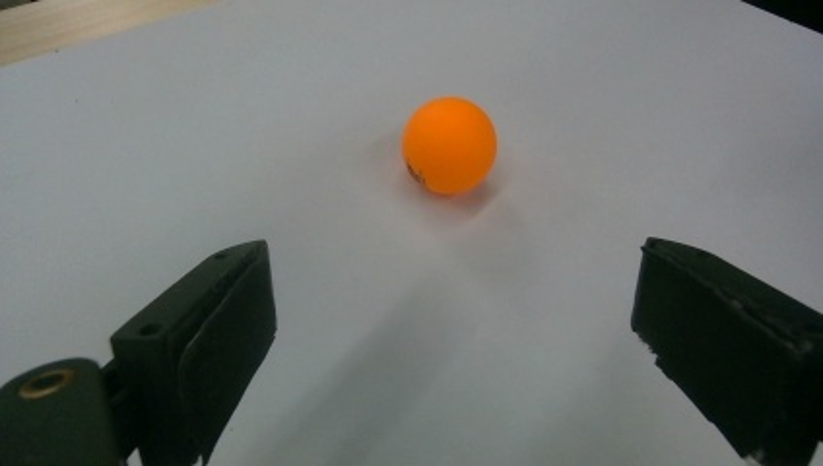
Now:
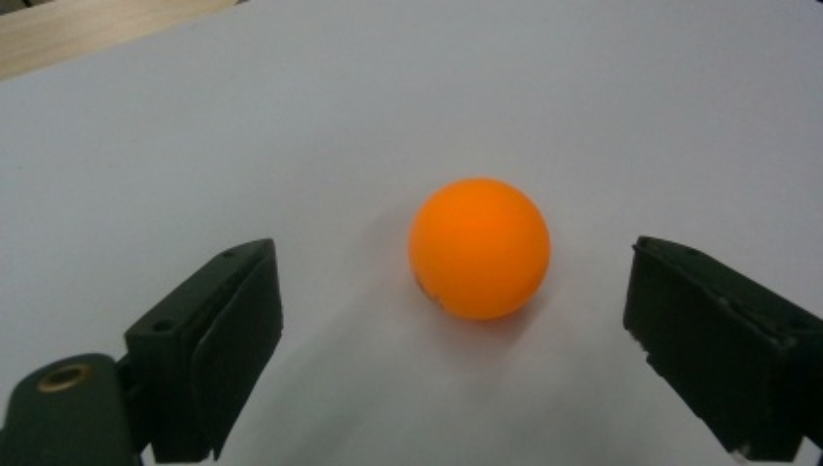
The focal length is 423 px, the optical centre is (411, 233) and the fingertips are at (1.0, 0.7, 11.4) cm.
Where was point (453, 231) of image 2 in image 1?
[432, 127]
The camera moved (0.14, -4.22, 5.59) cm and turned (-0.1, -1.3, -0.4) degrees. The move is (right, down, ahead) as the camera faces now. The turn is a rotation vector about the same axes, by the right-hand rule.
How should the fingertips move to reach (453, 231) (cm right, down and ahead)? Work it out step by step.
In image 1: (432, 127)
Lens distortion: small
Without the rotation = (432, 127) rotated by (0.1, 1.3, 0.4) degrees = (442, 126)
Shift in y = 126 - 231 = -105 px
Pixels from centre = 126 - 233 = -107 px
Depth = (focal length * move down - pixels from centre * move ahead) / shift = (423 * (-4.22) - (-107) * 5.59) / (-105) = (-1785.06 - (-598.13)) / (-105) = -1186.93 / (-105) = 11.3 cm
Right of the camera = (x - centre x) * depth / focal length = (453 - 411) * 11.3 / 423 = 1.1 cm
Down from the camera = (y - centre y) * depth / focal length = (231 - 233) * 11.3 / 423 = -0.1 cm
From the fingertips = (right, down, depth) - fingertips = (1.1, -0.1, 11.3) - (1.0, 0.7, 11.4) = (0.1, -0.8, -0.1) cm
Between the fingers? yes
